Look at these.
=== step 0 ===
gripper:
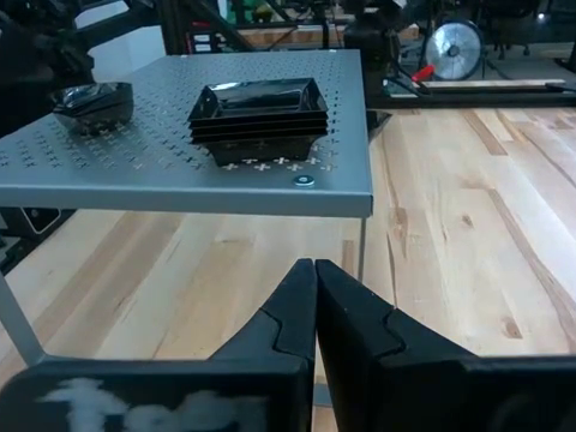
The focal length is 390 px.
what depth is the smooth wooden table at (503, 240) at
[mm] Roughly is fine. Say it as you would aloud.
Three hundred eighty-five millimetres.
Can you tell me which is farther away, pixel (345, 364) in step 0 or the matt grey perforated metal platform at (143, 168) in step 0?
The matt grey perforated metal platform at (143, 168) in step 0.
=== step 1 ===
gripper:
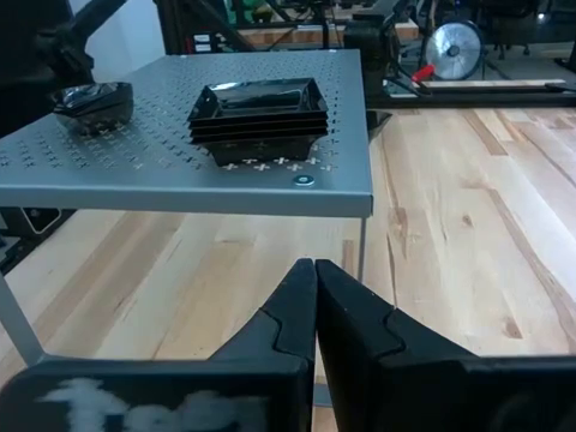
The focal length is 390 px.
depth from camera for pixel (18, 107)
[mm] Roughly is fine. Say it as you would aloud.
One thousand four hundred thirty-nine millimetres.
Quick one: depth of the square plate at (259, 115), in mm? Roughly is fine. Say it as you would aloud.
One hundred seventy-six millimetres.
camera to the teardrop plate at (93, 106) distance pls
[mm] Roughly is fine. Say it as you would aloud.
Two hundred thirty-eight millimetres.
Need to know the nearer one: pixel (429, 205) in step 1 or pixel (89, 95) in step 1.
Pixel (89, 95) in step 1.
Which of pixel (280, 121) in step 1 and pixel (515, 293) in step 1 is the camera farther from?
Pixel (515, 293) in step 1.
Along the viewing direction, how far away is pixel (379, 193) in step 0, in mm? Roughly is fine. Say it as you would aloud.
Four hundred seventy-one millimetres.
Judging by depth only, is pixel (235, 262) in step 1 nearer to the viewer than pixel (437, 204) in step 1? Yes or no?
Yes.
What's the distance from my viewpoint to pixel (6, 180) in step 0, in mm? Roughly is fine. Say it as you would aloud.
One hundred ninety-six millimetres.
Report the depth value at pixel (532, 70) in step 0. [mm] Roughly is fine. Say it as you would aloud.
Three thousand five hundred forty millimetres.
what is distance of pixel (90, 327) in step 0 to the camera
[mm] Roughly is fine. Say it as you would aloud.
Three hundred nineteen millimetres.
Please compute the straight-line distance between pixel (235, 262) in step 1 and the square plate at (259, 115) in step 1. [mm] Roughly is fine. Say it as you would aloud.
Two hundred twenty-four millimetres.
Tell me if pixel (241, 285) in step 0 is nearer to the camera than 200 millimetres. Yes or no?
No.
